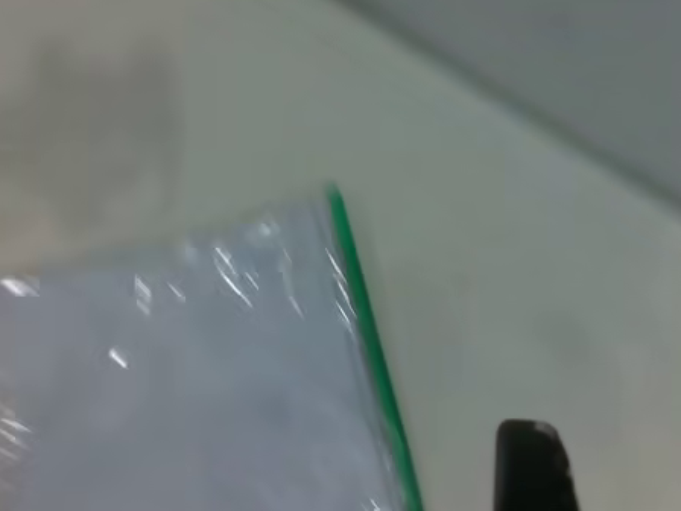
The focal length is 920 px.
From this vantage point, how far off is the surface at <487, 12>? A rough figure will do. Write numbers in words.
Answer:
Sixty centimetres.
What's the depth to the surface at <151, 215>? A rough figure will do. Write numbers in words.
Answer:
Sixty-two centimetres.
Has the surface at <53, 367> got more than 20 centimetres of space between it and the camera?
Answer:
Yep.
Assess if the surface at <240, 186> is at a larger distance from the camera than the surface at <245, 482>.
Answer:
Yep.
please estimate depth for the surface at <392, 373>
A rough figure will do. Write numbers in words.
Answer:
Fifty-seven centimetres.
